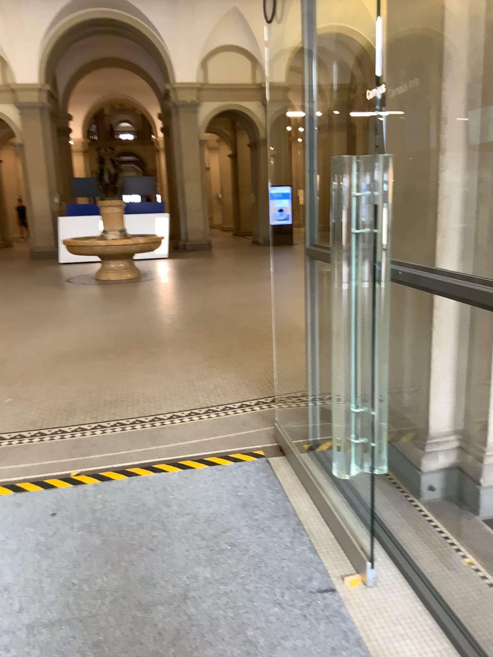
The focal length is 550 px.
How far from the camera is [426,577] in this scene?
81.0 inches

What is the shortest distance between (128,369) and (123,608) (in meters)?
2.90

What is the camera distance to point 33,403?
4.03m

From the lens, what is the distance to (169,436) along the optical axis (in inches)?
134

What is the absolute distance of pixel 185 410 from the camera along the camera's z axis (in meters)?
3.79

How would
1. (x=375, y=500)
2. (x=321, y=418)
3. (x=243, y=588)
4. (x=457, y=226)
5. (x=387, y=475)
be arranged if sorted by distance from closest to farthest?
(x=243, y=588)
(x=457, y=226)
(x=375, y=500)
(x=387, y=475)
(x=321, y=418)

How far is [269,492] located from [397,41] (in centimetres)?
224

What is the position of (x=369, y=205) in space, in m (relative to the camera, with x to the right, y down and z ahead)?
(0.41, -0.41, 1.84)

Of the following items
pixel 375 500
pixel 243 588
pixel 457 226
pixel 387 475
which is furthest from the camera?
pixel 387 475

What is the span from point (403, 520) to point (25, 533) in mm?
1678

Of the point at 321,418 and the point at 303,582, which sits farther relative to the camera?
the point at 321,418

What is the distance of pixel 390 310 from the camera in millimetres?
2697

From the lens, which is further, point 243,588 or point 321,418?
point 321,418

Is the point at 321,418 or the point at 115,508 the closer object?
the point at 115,508

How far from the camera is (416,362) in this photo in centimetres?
271

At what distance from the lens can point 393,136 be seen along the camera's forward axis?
2676 mm

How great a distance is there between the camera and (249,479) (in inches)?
111

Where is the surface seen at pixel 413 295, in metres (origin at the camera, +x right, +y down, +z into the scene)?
(0.80, -0.15, 2.64)

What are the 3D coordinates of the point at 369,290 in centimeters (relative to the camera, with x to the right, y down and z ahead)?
(44, -13, 199)

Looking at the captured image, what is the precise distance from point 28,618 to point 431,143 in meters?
2.45

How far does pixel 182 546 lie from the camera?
2295 mm

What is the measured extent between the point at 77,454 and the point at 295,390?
1609 mm

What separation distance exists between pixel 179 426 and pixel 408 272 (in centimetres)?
217
